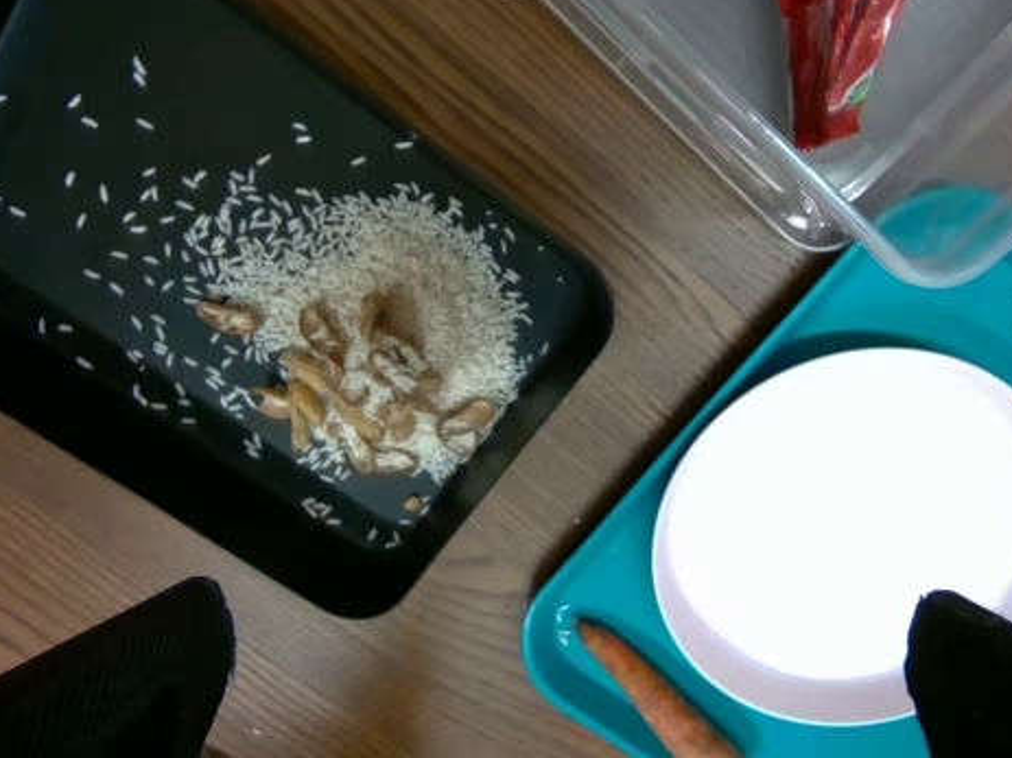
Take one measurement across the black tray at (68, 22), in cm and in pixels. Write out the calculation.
Actual span ≈ 18.8 cm
Opposite edges: (70, 450), (307, 64)
Span in the image = sqrt((307 - 70)^2 + (450 - 64)^2) = 453 px
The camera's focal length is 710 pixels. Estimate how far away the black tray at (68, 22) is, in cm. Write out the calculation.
Distance from the camera = focal length * actual span / span in the image = 710 * 18.8 / 453 = 29.5 cm
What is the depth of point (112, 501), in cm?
33.1
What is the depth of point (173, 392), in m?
0.313
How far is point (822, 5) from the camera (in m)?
0.242
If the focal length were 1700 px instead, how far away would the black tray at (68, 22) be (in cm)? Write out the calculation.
Distance from the camera = focal length * actual span / span in the image = 1700 * 18.8 / 453 = 70.6 cm
